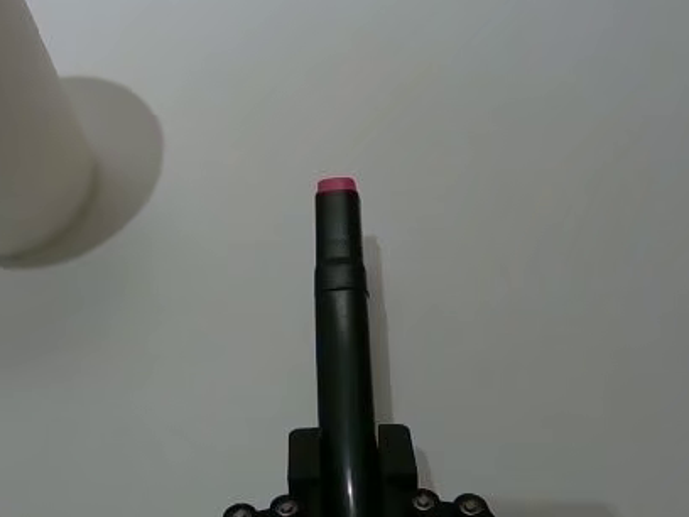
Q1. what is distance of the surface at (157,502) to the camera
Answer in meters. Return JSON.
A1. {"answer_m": 0.213}

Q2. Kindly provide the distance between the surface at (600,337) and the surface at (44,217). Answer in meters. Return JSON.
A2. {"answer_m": 0.201}

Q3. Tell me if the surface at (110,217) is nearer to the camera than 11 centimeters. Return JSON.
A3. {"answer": false}

